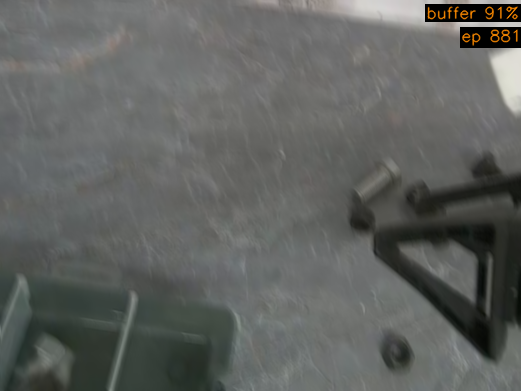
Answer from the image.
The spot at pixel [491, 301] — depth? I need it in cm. 22.1 centimetres
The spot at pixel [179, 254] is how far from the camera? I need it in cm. 39.8 centimetres
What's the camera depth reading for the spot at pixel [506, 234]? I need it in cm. 20.9 centimetres
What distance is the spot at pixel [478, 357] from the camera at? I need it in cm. 41.7 centimetres
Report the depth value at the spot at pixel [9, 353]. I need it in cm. 32.1 centimetres
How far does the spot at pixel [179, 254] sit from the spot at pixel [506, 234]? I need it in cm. 25.5 centimetres
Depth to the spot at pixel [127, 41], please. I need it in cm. 48.3 centimetres
